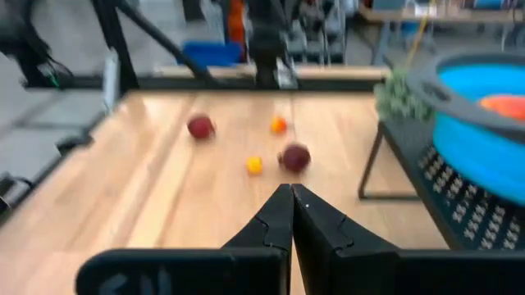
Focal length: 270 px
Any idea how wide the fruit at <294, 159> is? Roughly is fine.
5 cm.
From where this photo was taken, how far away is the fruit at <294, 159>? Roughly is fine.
43 cm.
